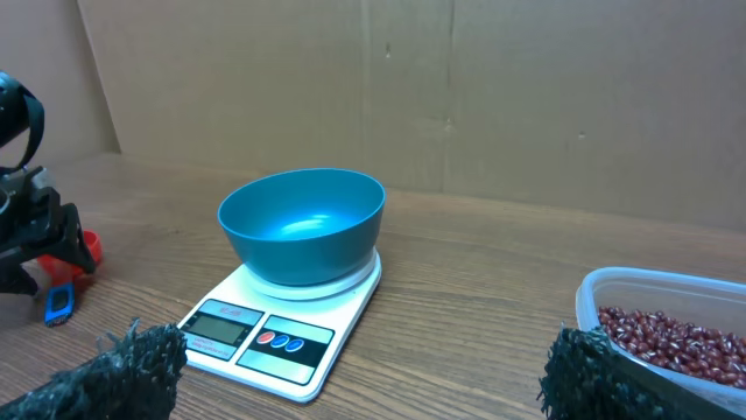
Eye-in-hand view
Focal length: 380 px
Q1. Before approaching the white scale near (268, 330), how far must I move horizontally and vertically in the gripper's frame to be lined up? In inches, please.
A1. left by 3.6; down by 6.5

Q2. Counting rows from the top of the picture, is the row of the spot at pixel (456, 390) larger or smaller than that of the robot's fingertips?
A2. larger

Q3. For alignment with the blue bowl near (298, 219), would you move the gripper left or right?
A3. left

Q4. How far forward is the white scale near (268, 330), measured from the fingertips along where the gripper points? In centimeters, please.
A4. 18.6

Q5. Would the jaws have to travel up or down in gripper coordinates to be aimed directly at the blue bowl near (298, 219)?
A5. down

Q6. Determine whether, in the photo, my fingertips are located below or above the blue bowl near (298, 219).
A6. below

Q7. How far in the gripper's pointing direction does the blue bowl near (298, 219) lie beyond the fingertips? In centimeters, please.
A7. 34.3

